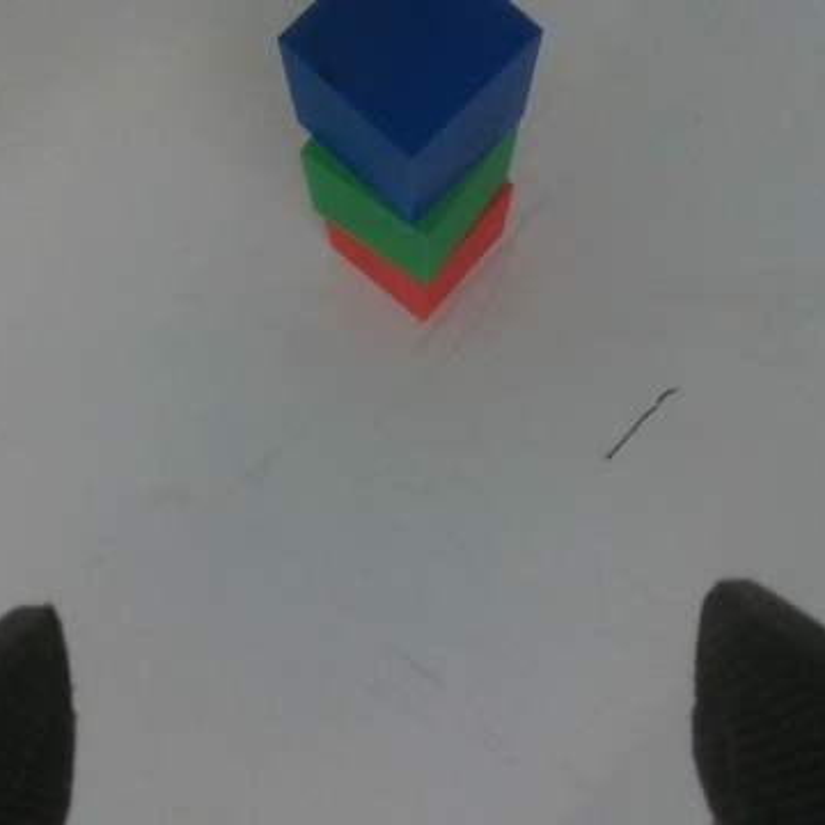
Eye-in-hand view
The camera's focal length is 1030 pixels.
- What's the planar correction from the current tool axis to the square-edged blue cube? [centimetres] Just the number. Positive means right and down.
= 1.0, -5.4
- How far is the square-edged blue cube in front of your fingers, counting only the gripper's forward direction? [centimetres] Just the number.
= 18.8
